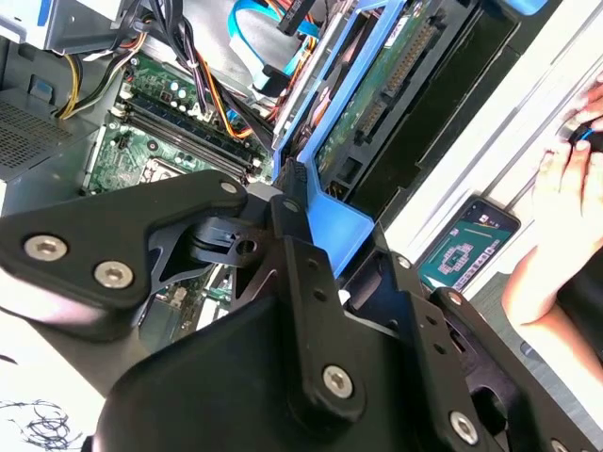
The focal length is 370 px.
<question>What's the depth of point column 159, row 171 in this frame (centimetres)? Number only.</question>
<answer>41.3</answer>
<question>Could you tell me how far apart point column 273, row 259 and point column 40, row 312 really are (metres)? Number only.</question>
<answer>0.051</answer>
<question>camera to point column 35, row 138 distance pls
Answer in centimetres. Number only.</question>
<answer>32.8</answer>
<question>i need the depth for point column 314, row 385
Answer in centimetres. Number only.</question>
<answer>6.0</answer>
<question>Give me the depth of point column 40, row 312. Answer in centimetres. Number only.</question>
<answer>6.0</answer>
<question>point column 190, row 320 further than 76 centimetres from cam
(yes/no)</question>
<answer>no</answer>
